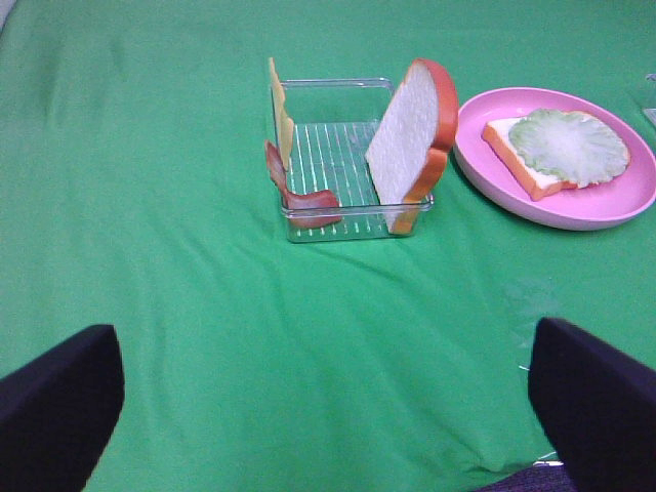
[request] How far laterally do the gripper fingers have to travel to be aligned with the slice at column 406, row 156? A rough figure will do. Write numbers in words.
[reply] Right: seventy-five millimetres.
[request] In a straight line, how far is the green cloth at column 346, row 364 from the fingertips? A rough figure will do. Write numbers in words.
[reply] Two hundred seventy-nine millimetres.
